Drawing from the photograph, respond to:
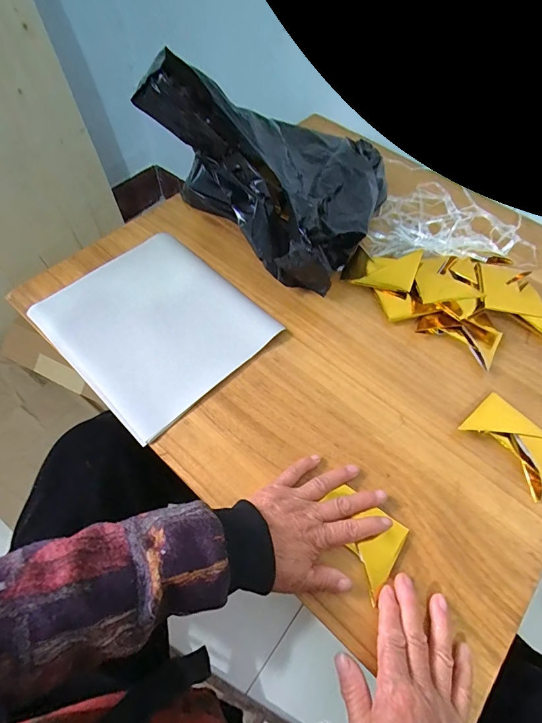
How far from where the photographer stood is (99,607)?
0.24 m

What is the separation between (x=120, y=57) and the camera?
1031 mm

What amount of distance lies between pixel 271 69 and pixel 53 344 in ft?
4.72

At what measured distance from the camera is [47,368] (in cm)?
84.3

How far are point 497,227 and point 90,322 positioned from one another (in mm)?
614

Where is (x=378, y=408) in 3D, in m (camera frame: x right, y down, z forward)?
(0.125, 0.054, 0.434)

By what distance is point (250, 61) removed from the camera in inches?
52.67

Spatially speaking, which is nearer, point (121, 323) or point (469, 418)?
point (469, 418)

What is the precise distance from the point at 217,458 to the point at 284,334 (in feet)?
0.58

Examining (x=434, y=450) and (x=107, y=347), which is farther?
(x=107, y=347)

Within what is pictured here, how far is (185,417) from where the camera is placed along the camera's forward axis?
419 mm

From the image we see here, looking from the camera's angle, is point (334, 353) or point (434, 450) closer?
point (434, 450)

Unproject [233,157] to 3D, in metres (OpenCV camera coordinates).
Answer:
(-0.052, -0.278, 0.509)

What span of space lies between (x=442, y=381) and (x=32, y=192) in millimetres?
1011

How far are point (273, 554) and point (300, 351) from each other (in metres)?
0.24

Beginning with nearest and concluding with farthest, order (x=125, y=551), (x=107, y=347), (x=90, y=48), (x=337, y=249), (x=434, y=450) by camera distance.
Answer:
(x=125, y=551), (x=434, y=450), (x=107, y=347), (x=337, y=249), (x=90, y=48)

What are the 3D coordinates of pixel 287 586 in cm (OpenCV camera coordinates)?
(1.4, 19.1, 31.7)

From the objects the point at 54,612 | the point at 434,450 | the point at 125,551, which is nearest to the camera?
the point at 54,612

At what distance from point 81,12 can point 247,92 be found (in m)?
0.64

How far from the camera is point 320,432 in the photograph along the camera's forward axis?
0.42 metres

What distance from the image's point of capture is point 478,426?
41.7 centimetres

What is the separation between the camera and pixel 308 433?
16.51 inches

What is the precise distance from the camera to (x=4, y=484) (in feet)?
2.56
